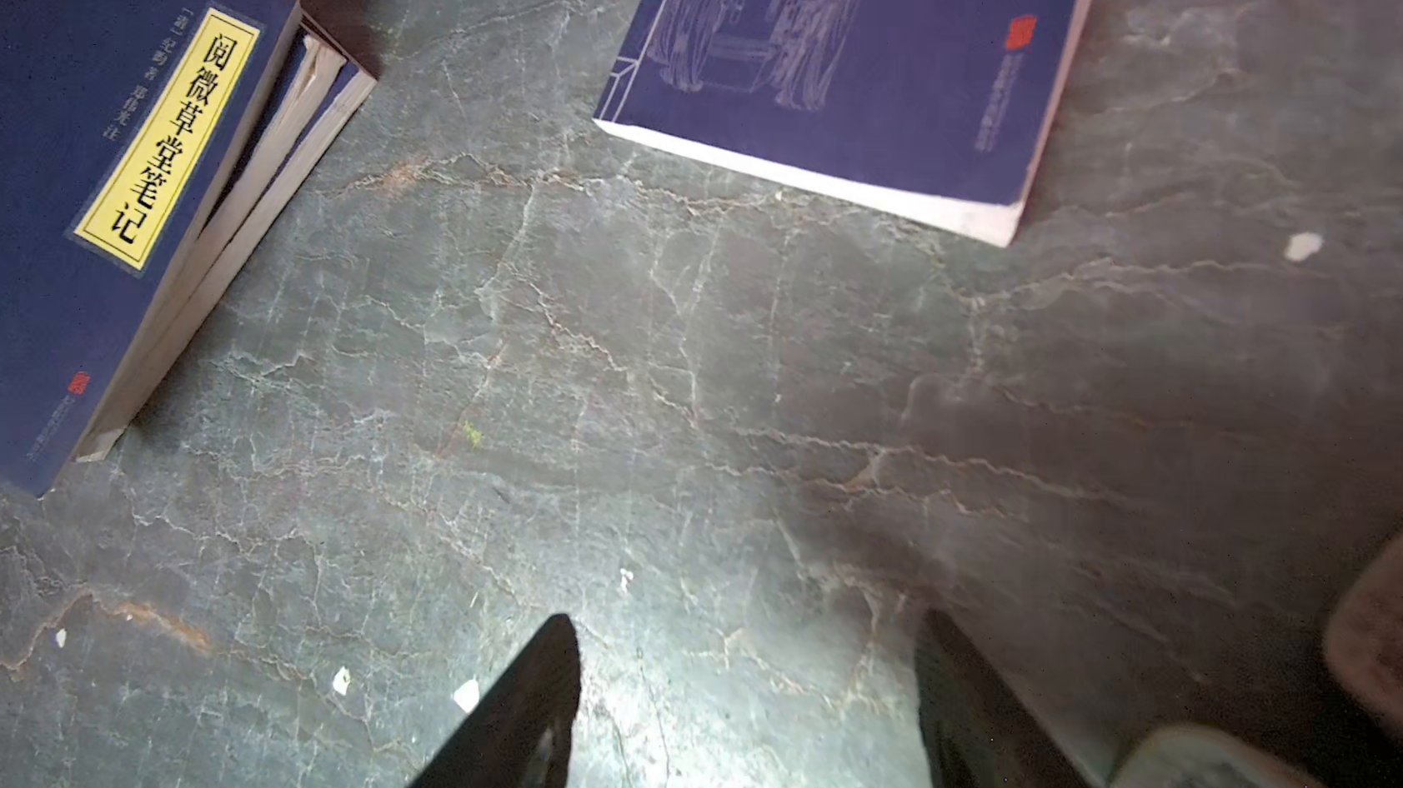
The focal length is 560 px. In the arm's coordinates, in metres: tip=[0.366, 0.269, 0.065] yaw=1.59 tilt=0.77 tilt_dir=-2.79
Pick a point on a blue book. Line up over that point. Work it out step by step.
Blue book: at (117, 46)
Where the gripper would land: (809, 597)
Offset right in the picture: about -0.268 m
Offset up in the picture: about 0.184 m
Picture right, in the arm's axes = (cos(yaw), sin(yaw)) = (cos(1.59), sin(1.59)) = (-0.019, 1.000)
Picture up, in the arm's axes = (-sin(yaw), cos(yaw)) = (-1.000, -0.019)
Move = offset right * picture right + offset up * picture up = -0.268 * (-0.019, 1.000) + 0.184 * (-1.000, -0.019) = (-0.179, -0.271) m
Goal = tip + move = (0.366, 0.269) + (-0.179, -0.271) = (0.187, -0.002) m
Distance to move = sqrt((-0.179)^2 + (-0.271)^2) = 0.325 m
Lined up before the move (within 0.02 m)? 0.325 >= 0.02, so no
